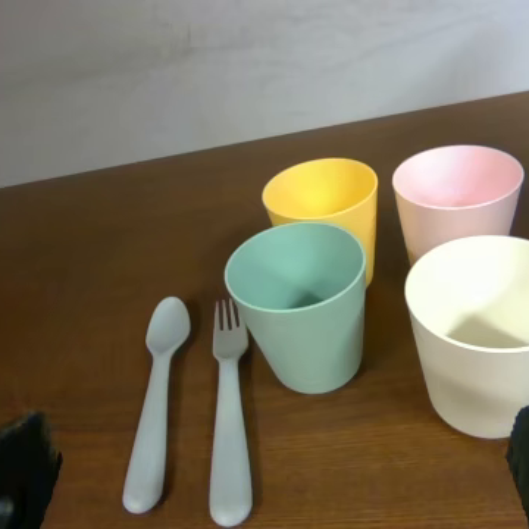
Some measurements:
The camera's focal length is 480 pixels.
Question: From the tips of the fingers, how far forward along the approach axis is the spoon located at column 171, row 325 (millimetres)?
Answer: 230 millimetres

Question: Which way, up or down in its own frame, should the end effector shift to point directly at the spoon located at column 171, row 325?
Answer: down

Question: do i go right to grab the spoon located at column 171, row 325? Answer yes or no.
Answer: no

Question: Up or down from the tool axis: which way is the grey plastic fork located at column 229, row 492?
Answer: down

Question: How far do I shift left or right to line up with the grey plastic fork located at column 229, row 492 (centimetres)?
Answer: left by 3.0 centimetres

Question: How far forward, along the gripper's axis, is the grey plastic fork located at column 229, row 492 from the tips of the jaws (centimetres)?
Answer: 9.9 centimetres

